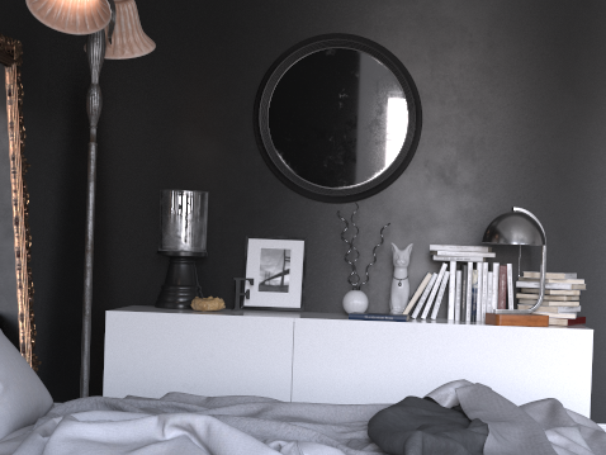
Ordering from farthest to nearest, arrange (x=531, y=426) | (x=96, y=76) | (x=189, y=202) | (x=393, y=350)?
(x=189, y=202) > (x=393, y=350) > (x=96, y=76) > (x=531, y=426)

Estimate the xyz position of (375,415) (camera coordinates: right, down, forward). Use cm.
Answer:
(22, 56, 335)

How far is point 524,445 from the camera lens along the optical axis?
124 inches

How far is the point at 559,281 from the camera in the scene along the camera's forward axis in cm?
569

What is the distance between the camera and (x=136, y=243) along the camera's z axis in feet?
20.6

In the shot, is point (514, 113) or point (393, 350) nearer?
point (393, 350)

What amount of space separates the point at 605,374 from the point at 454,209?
1.23 metres

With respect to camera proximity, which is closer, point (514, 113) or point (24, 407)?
point (24, 407)

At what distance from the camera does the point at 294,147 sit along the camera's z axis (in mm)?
6180

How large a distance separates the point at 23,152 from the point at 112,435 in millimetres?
3263

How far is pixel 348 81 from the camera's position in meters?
6.16

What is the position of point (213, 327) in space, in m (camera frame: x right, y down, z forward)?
(-0.44, 0.49, 5.57)

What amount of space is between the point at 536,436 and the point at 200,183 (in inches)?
134

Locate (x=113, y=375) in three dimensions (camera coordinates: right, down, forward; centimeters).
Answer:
(-93, 73, 560)

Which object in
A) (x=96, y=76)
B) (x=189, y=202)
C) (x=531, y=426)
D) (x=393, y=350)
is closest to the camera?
(x=531, y=426)

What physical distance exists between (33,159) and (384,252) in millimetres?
1936

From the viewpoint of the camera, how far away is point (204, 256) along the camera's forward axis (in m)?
6.03

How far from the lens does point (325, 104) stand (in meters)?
6.17

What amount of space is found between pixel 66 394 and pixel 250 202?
1.46m

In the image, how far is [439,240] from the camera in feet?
20.1

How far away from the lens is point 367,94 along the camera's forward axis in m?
6.15

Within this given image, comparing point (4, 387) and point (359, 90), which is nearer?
point (4, 387)

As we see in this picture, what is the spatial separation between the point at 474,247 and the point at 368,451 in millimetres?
3034
